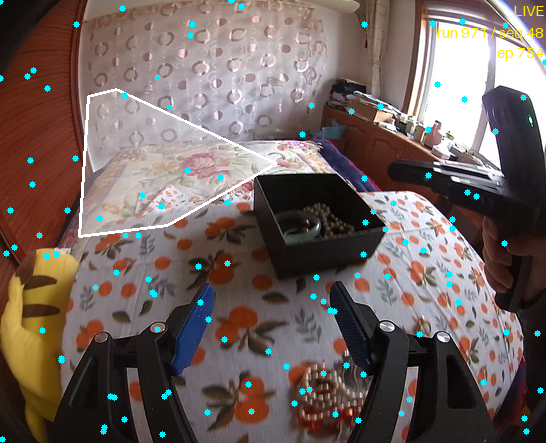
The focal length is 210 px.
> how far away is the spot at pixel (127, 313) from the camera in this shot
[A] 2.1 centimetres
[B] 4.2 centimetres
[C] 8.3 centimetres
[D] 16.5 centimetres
[D] 16.5 centimetres
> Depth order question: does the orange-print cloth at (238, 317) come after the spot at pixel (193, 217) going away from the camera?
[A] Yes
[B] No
[B] No
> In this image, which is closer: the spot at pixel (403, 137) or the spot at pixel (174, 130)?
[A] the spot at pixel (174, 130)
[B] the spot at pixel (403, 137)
[B] the spot at pixel (403, 137)
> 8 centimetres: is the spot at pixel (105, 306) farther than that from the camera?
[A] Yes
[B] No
[A] Yes
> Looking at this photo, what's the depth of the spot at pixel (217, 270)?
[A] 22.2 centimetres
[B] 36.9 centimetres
[A] 22.2 centimetres
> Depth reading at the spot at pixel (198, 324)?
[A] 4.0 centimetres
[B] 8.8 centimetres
[B] 8.8 centimetres
